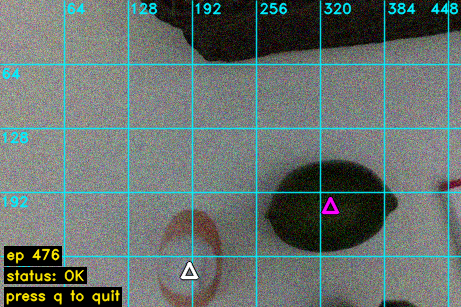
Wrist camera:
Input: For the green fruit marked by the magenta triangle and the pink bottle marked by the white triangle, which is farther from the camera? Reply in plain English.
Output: It's the green fruit.
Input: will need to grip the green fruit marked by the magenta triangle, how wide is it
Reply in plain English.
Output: 0.068 m wide.
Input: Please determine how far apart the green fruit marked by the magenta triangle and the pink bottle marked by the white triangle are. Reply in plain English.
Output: Best guess: 0.110 m.
